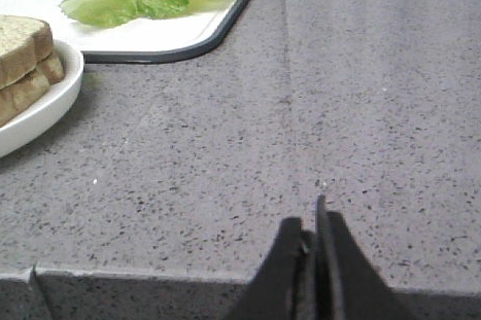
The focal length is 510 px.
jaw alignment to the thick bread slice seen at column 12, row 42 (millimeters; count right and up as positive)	(-184, +2)
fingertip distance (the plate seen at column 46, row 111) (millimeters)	222
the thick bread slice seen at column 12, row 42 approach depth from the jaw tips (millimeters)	212
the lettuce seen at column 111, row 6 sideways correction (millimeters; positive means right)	-171
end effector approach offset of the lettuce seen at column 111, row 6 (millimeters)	344
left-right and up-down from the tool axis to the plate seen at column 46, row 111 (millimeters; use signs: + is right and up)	(-146, -26)
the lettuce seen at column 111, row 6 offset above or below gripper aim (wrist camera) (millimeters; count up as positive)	+5
